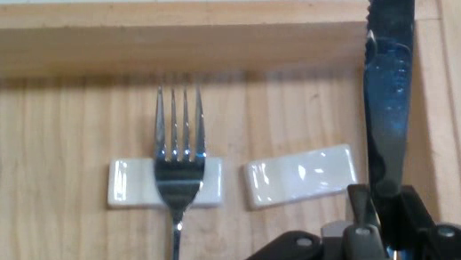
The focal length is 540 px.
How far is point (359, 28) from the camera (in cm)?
33.4
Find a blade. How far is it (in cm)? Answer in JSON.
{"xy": [390, 74], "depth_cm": 17.1}
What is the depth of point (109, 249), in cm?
36.3
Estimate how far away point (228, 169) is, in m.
0.384
